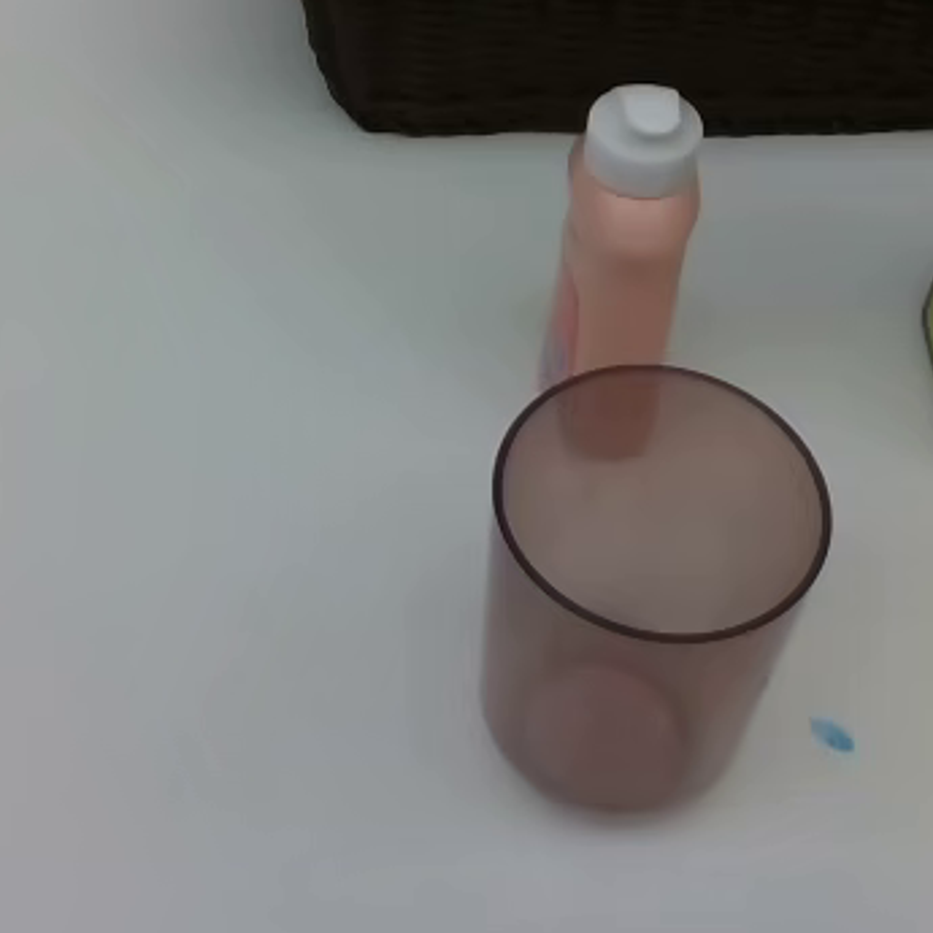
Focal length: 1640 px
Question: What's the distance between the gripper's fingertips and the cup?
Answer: 10 inches

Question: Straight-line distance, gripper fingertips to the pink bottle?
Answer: 11 inches

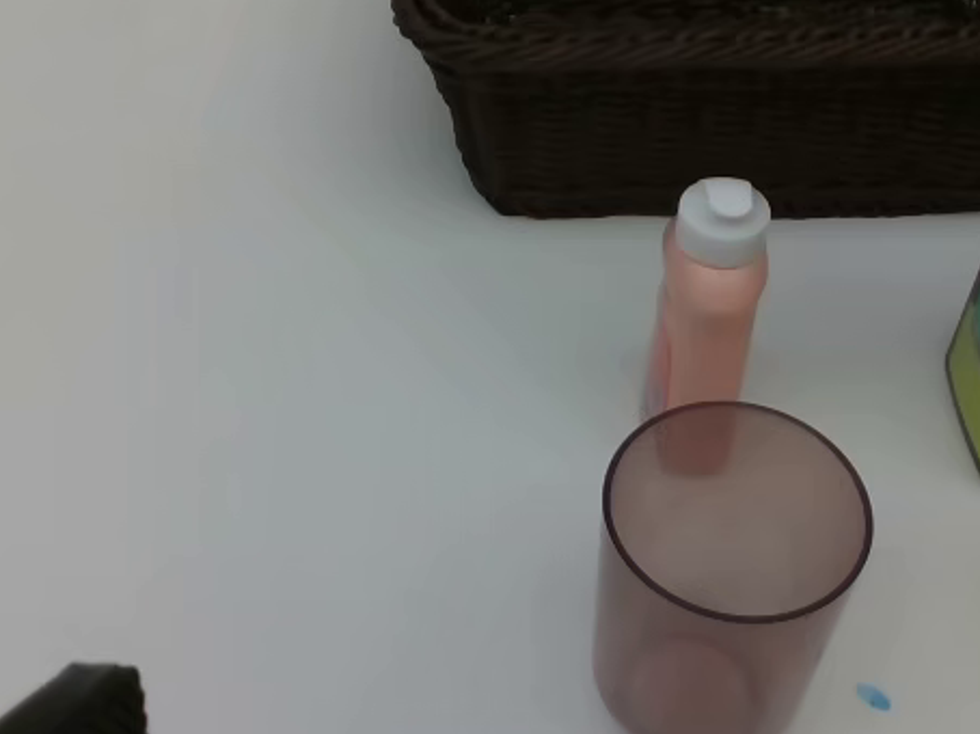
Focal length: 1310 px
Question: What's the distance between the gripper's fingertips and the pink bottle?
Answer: 11 inches

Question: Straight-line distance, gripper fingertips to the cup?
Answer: 10 inches

